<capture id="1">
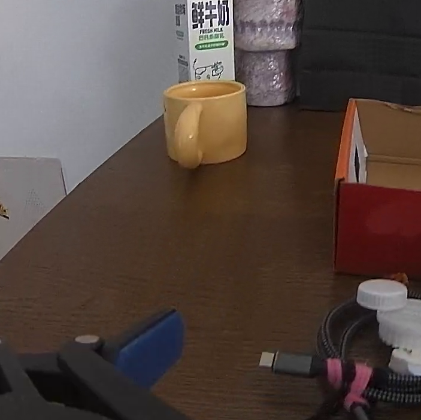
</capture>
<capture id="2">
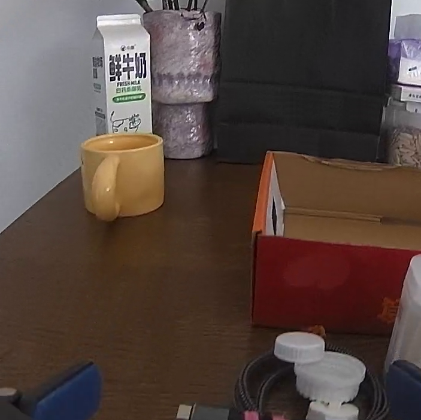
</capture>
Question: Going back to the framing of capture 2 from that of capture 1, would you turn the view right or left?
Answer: Right

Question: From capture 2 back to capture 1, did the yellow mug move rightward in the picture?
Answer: Yes

